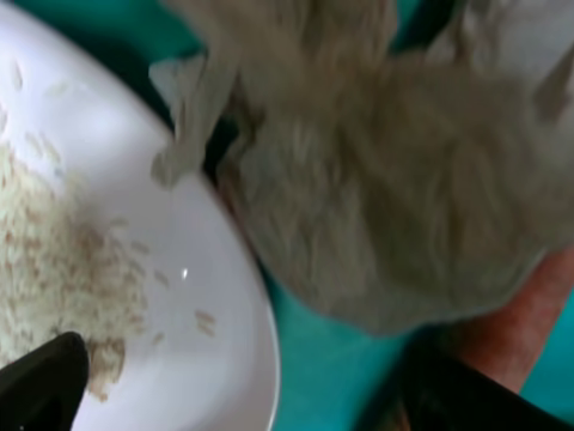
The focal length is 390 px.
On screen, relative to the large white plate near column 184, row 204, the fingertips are lower.
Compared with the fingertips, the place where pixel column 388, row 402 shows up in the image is lower.
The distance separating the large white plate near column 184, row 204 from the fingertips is 4 centimetres.
